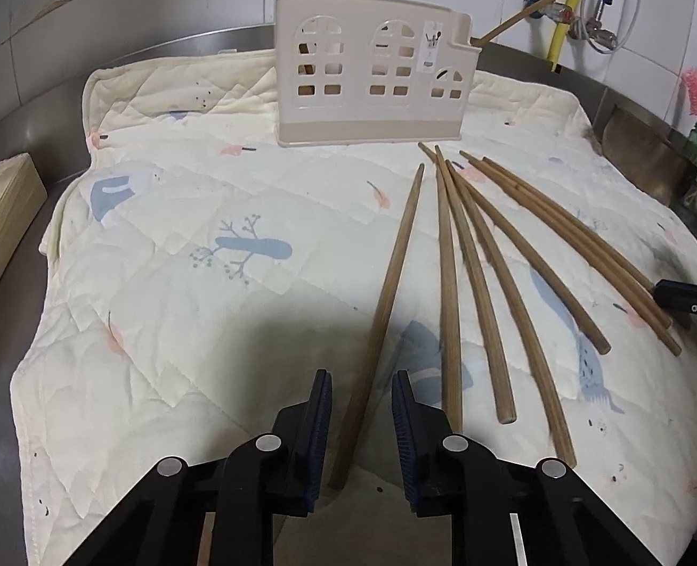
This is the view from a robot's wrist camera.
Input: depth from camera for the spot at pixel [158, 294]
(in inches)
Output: 6.1 in
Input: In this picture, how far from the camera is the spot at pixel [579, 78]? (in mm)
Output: 396 mm
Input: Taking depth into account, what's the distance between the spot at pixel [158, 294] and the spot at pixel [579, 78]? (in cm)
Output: 68.6 cm
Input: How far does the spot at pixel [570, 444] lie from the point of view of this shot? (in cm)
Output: 10.6 cm
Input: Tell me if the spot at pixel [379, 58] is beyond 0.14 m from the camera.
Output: yes
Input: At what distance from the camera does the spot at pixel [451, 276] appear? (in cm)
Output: 17.3 cm
